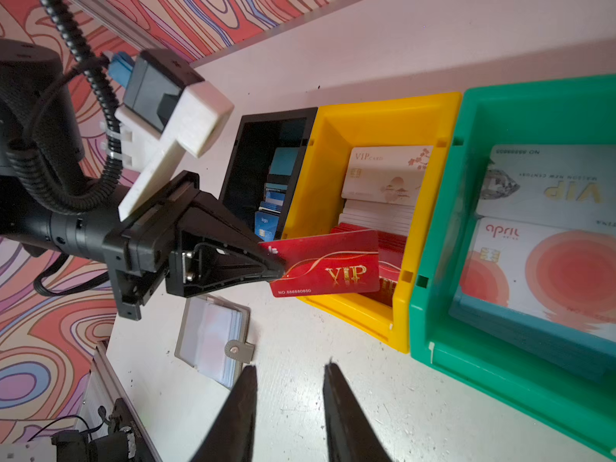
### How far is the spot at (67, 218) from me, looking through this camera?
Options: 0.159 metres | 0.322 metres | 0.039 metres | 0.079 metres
0.159 metres

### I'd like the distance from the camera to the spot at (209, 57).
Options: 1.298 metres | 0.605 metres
0.605 metres

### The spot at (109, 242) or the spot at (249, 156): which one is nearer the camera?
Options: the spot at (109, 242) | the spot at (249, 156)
the spot at (109, 242)

